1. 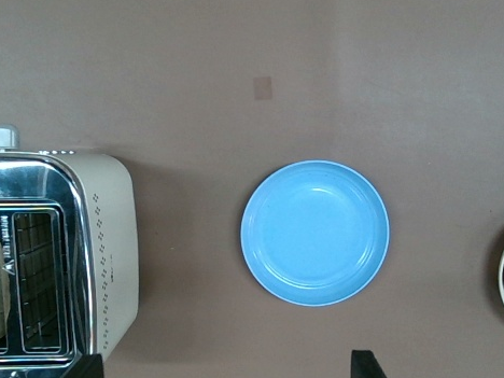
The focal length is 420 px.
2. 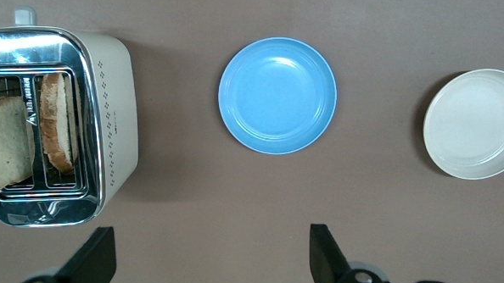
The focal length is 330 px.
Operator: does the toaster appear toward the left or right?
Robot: left
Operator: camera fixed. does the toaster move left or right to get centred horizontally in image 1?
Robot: right
